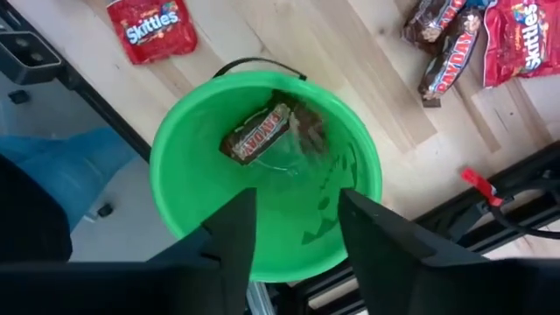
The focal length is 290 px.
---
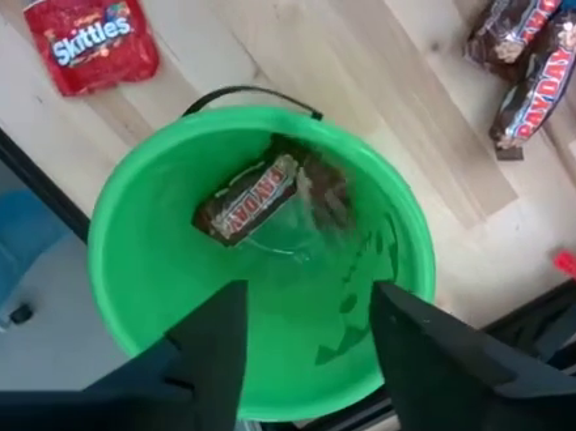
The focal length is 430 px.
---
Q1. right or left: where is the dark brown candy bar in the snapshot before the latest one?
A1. right

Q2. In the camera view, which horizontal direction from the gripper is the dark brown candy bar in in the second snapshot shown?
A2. right

